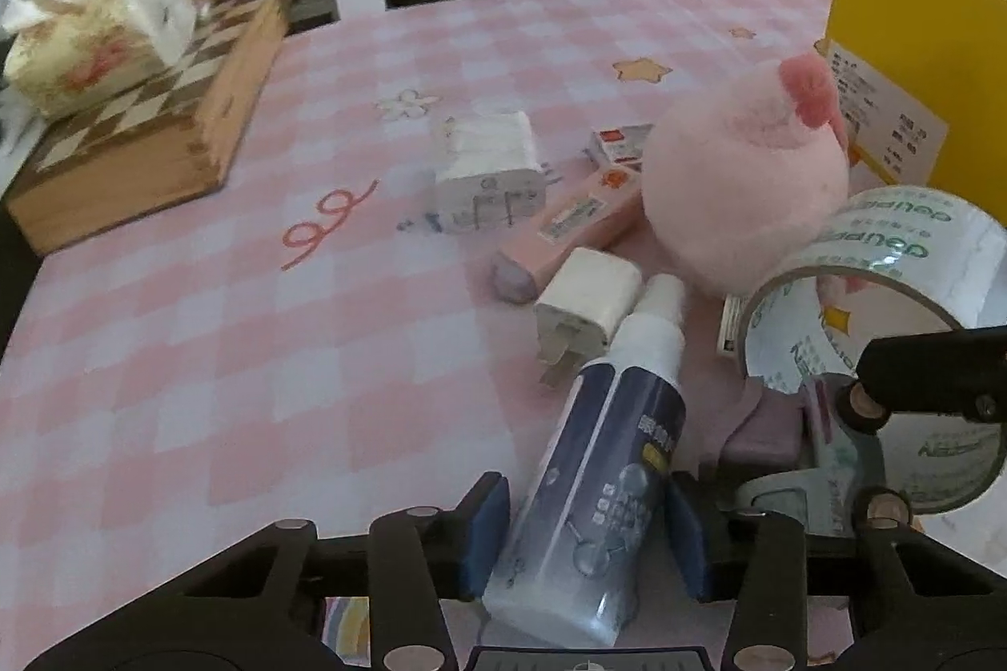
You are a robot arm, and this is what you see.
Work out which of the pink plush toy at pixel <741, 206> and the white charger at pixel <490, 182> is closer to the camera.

the pink plush toy

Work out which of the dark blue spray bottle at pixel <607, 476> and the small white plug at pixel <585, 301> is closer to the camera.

the dark blue spray bottle

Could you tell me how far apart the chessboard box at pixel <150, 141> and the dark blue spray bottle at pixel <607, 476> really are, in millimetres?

287 millimetres

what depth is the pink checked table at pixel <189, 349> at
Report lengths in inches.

8.0 inches

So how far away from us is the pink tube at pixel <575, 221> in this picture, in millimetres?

221 millimetres

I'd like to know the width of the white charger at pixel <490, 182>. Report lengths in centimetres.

4.2 centimetres

